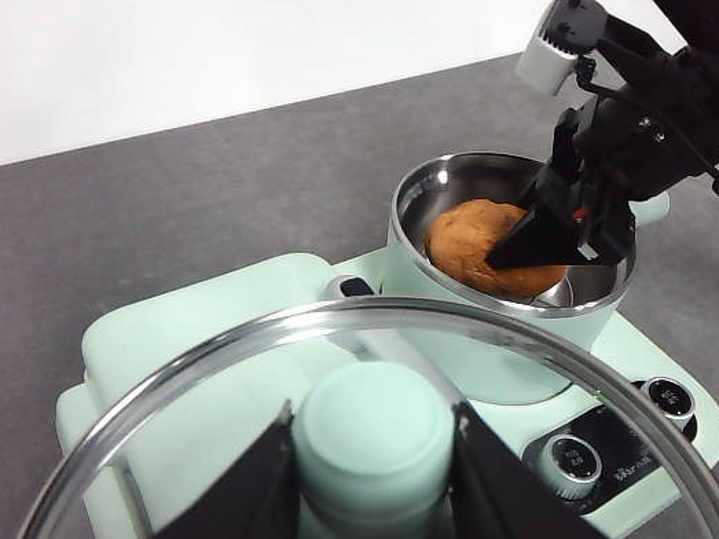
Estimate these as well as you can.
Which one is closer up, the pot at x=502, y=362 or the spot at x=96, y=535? the spot at x=96, y=535
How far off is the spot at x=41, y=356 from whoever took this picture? about 45.8 centimeters
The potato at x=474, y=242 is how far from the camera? about 39.5 centimeters
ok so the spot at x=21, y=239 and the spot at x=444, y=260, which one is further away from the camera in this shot the spot at x=21, y=239
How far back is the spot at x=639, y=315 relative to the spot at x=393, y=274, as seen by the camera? about 15.1 centimeters
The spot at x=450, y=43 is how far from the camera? about 83.6 centimeters
